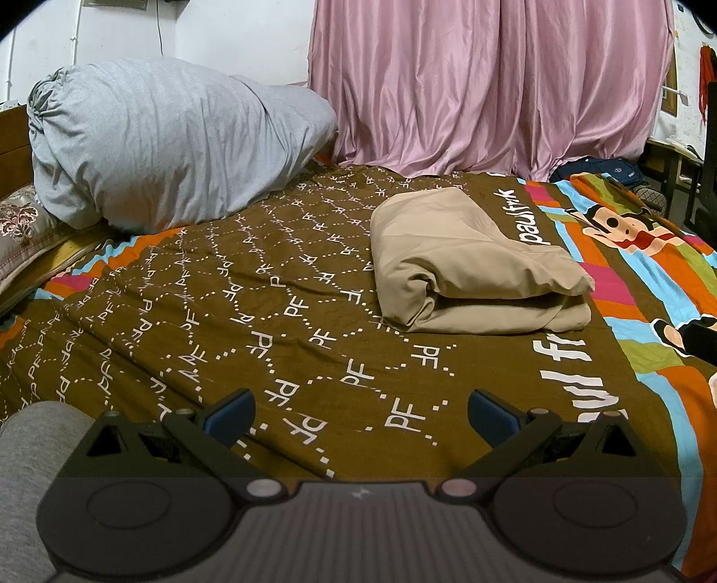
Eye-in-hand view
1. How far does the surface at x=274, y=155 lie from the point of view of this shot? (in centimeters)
80.1 cm from the camera.
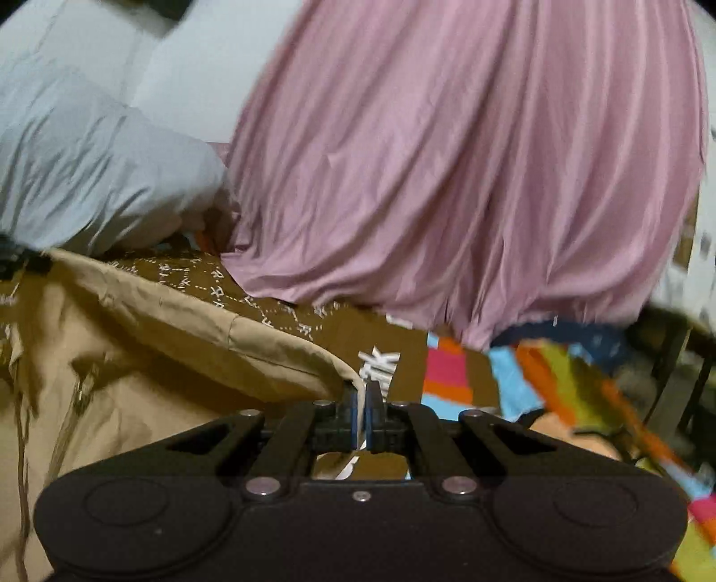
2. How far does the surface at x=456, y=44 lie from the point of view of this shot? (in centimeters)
77.1 cm from the camera.
